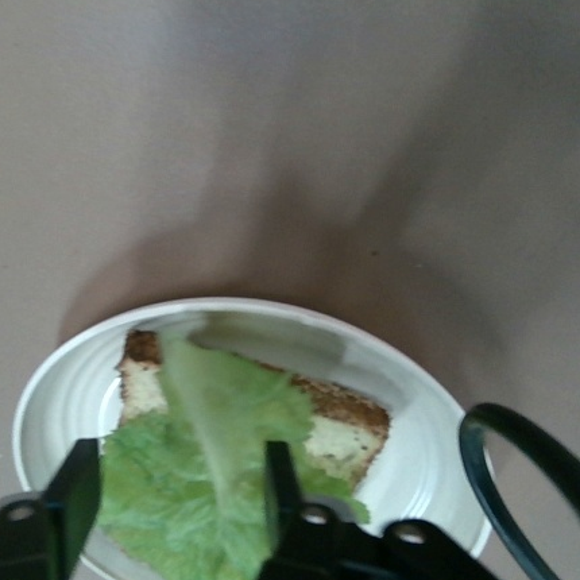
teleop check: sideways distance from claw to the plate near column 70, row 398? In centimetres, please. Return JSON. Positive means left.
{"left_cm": 5.1}
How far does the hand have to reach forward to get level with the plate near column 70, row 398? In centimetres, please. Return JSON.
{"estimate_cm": 5.6}
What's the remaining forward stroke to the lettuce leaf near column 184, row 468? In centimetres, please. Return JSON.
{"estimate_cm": 2.4}
